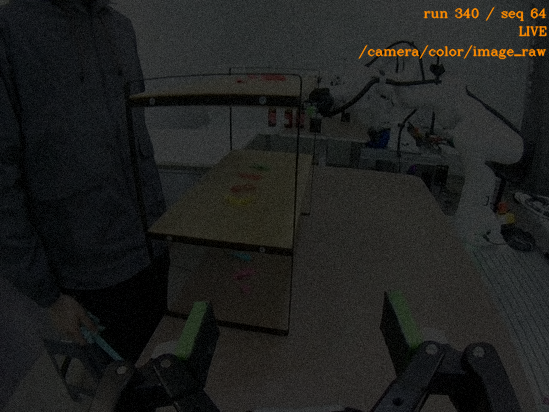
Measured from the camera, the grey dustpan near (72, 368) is 1.07 m away.
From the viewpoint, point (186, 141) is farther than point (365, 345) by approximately 1.08 m.
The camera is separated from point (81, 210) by 0.51 m.
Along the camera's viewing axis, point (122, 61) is 0.55 m out.
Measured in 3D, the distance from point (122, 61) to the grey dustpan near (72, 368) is 1.31 m.
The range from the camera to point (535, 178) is 3.20 m.
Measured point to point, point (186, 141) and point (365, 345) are 1.36 m apart.
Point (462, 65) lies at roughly 2.81 m from the camera.
